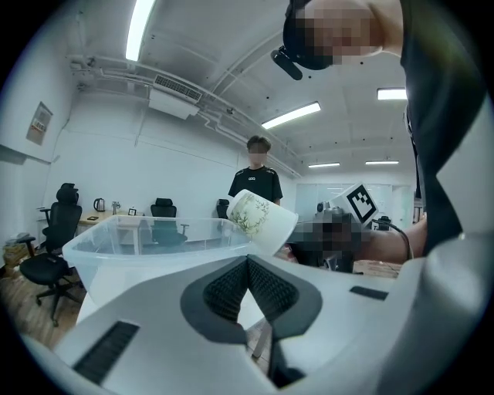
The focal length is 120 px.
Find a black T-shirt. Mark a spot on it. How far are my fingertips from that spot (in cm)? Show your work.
Where the fingertips would meet: pixel (254, 250), depth ≈ 11.0 cm
Black T-shirt: pixel (261, 181), depth ≈ 107.1 cm
Ahead = object depth − fingertip depth = 107.1 − 11.0 = 96.1 cm
Right of the fingertips ≈ 12.6 cm
Down from the fingertips ≈ -20.1 cm
Straight-line distance = √(ahead² + right² + down²) = √(96.1² + 12.6² + (-20.1)²) = 99.0 cm
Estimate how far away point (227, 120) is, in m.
2.741
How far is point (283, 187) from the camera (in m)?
5.102
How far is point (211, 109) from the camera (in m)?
2.123
